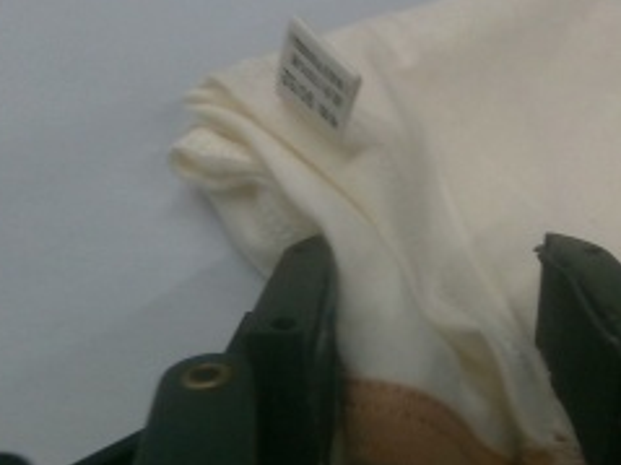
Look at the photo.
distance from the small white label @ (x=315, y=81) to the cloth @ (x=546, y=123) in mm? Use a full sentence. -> The vector from the small white label @ (x=315, y=81) to the cloth @ (x=546, y=123) has a length of 68 mm.
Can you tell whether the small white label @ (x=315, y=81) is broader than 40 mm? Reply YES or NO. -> NO.
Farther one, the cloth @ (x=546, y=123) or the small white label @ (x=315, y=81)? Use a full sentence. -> Out of the cloth @ (x=546, y=123) and the small white label @ (x=315, y=81), the one further from the camera is the cloth.
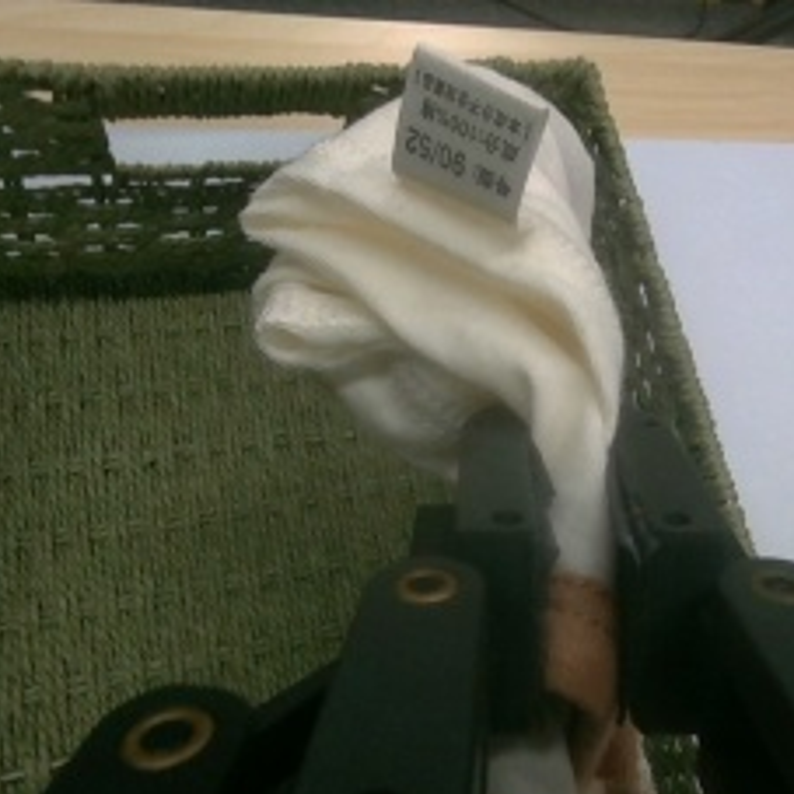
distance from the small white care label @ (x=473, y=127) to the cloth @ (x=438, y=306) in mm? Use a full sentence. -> The vector from the small white care label @ (x=473, y=127) to the cloth @ (x=438, y=306) has a length of 23 mm.
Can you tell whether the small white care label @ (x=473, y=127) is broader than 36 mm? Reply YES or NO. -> NO.
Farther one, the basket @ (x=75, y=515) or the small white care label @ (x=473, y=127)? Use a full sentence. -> Out of the basket @ (x=75, y=515) and the small white care label @ (x=473, y=127), the one further from the camera is the basket.
